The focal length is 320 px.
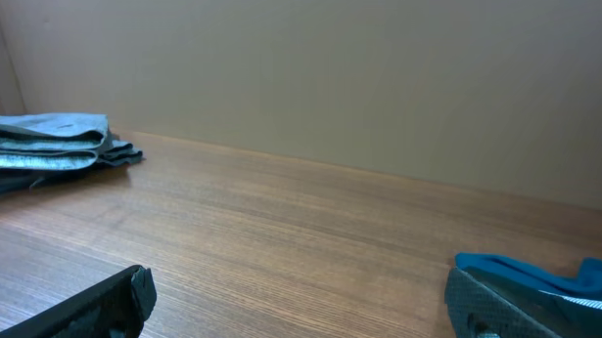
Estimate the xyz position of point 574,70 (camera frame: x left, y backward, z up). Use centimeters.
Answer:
(-40.4, -46.4, 14.6)

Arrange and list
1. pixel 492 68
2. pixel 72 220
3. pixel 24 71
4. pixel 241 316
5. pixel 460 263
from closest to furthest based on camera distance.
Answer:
1. pixel 241 316
2. pixel 460 263
3. pixel 72 220
4. pixel 492 68
5. pixel 24 71

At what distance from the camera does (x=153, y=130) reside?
0.77 meters

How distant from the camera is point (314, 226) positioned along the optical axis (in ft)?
1.48

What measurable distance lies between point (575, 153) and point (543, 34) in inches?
7.86

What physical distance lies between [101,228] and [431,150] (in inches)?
21.32

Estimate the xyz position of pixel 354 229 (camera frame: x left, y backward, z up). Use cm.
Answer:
(-7.7, -45.2, -8.5)

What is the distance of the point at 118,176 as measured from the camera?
0.56m

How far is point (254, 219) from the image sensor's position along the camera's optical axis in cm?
46.1

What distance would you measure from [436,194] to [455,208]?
46 mm

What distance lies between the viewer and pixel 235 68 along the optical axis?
0.64m

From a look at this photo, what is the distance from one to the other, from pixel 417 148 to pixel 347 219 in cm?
21.6

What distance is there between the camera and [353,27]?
536mm

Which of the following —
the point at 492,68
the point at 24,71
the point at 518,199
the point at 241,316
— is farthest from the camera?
the point at 24,71

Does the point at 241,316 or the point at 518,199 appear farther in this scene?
the point at 518,199

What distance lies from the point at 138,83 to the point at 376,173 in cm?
57.3

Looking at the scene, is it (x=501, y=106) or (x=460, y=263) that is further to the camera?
(x=501, y=106)

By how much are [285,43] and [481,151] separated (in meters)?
0.40

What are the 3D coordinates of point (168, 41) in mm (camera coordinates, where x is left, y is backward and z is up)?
(277, -659, 268)

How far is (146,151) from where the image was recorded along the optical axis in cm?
66.8

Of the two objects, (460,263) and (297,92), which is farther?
(297,92)

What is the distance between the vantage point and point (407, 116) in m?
0.57

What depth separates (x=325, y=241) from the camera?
423mm
